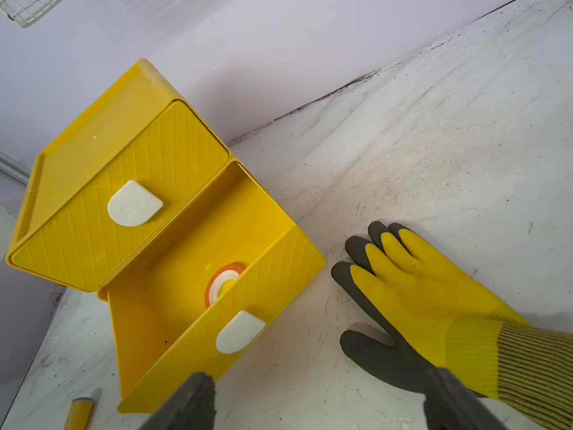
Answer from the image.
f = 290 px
The nearer to the camera, of the surface at 19,132 and the surface at 180,200, is the surface at 180,200.
Of the surface at 114,143 and the surface at 560,18, the more distant from the viewpoint is the surface at 560,18.
The nearer to the camera, of the surface at 153,426 and the surface at 135,388, is the surface at 153,426.
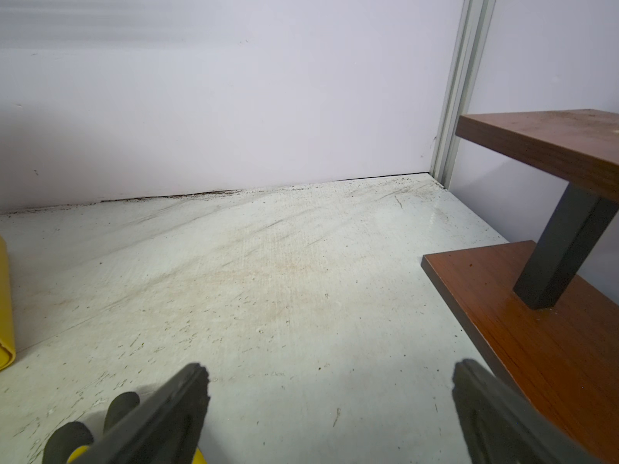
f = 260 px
The nearer to the camera, of the surface at 392,389 and the surface at 496,211, is the surface at 392,389.
Of the surface at 136,371 and the surface at 308,103, the more distant from the viewpoint is the surface at 308,103.
